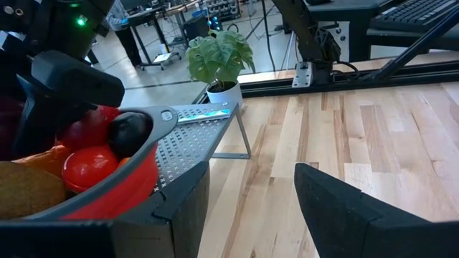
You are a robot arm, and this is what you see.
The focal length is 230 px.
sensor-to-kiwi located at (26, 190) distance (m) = 0.196
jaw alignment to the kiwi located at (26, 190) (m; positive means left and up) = (+0.186, -0.059)
